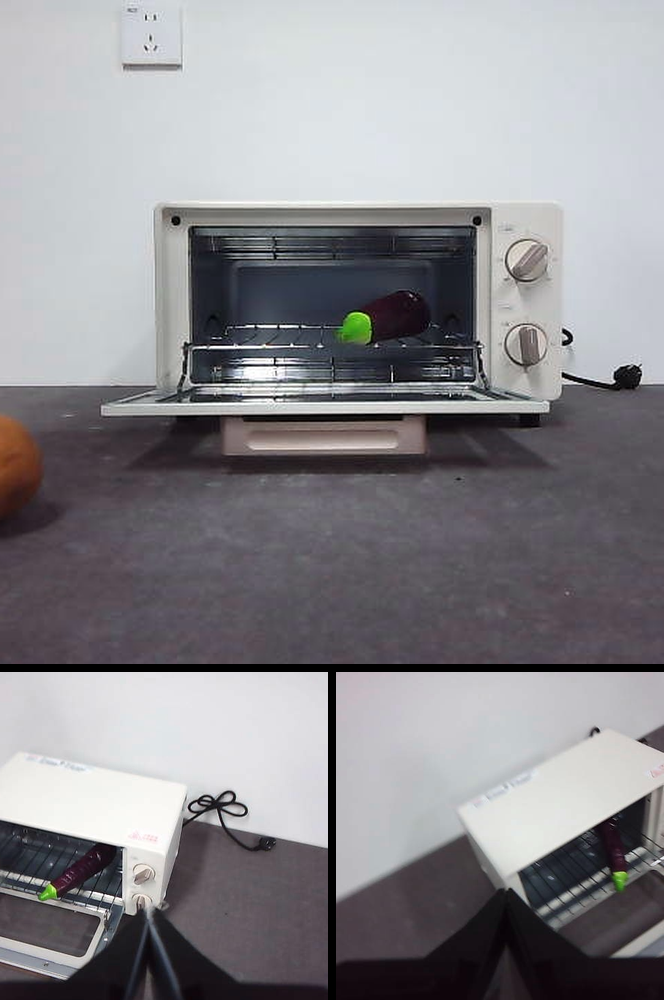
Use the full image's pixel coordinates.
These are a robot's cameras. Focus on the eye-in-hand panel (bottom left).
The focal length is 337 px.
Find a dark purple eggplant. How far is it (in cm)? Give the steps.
Pixel: (81, 869)
Endpoints: (70, 865), (84, 882)
Apparent size = sqrt((84 - 70)^2 + (882 - 865)^2) = 22 px
Real size: about 3.9 cm
Distance = focal length * real size / apparent size = 337 * 3.9 / 22 = 59.7 cm
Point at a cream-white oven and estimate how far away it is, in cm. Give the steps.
Pixel: (84, 792)
Endpoints: (37, 972), (81, 763)
Apparent size = sqrt((81 - 37)^2 + (972 - 763)^2) = 214 px
Real size: about 39.5 cm
Distance = focal length * real size / apparent size = 337 * 39.5 / 214 = 62.2 cm
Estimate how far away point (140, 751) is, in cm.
82.4
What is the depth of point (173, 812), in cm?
59.3
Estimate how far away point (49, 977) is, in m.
0.57
